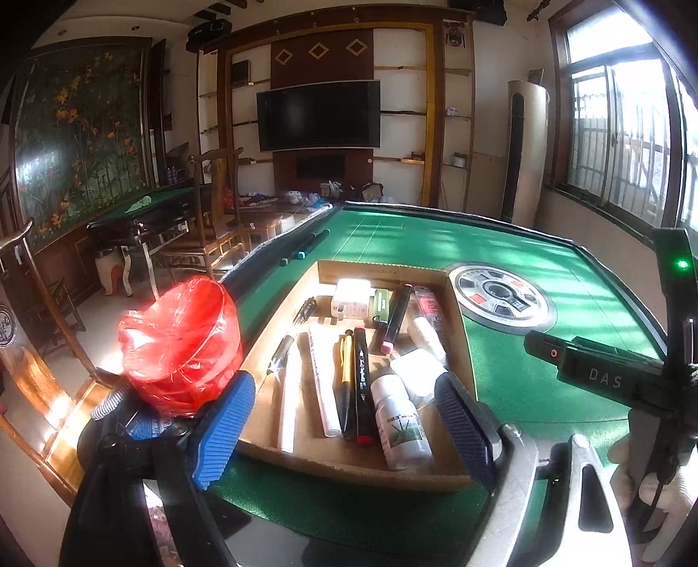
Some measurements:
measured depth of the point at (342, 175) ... 2.540 m
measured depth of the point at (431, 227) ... 0.703 m
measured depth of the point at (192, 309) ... 0.222 m
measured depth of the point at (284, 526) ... 0.128 m
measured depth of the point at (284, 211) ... 2.384 m
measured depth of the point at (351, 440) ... 0.195 m
